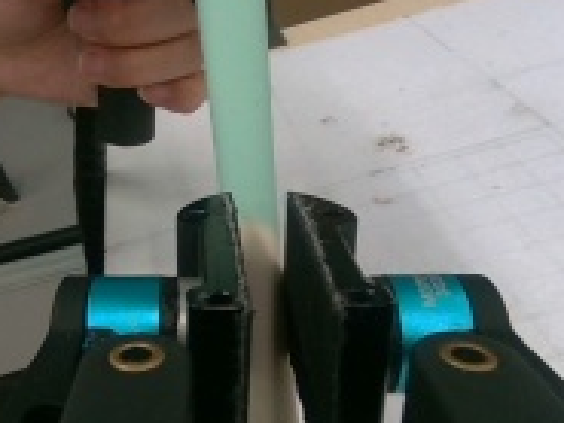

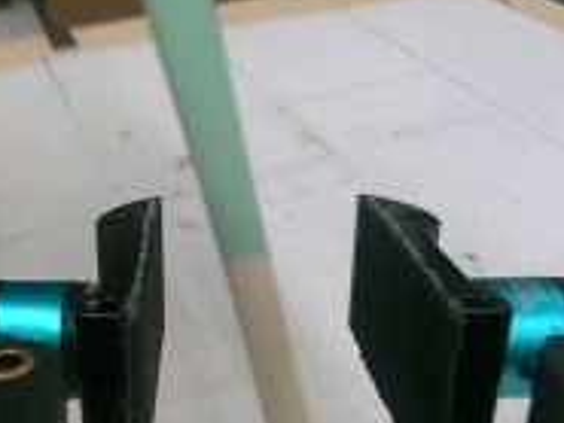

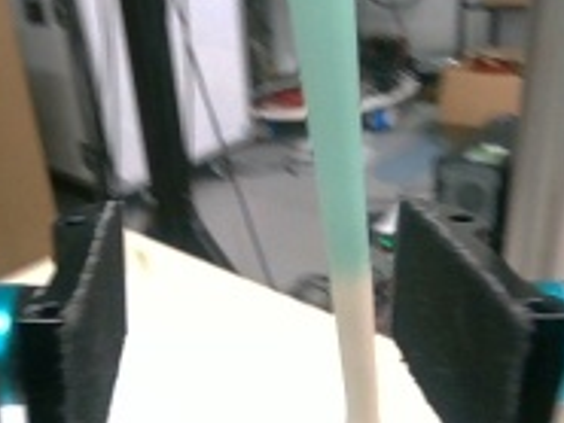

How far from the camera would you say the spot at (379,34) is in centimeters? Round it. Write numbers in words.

Three hundred forty-five centimetres

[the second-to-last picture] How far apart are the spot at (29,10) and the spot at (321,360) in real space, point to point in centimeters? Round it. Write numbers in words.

One hundred ninety-eight centimetres

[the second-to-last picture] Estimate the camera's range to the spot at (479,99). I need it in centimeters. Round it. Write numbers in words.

Forty-five centimetres

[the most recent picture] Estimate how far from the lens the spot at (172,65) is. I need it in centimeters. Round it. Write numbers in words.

One hundred fifty-two centimetres

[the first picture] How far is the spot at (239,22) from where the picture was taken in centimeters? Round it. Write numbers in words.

Eleven centimetres

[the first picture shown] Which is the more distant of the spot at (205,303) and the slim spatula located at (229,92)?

The slim spatula located at (229,92)

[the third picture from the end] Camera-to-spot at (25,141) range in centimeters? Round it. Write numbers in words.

Two hundred one centimetres

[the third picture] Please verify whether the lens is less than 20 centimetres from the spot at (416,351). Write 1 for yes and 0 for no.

1

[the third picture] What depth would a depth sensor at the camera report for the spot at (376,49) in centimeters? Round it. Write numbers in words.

Three hundred thirty-two centimetres

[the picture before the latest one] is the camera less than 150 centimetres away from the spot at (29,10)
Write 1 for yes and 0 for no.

0

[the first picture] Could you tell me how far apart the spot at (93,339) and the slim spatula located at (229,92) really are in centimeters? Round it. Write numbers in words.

Five centimetres

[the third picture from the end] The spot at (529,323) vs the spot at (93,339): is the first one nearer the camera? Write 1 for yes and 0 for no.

0

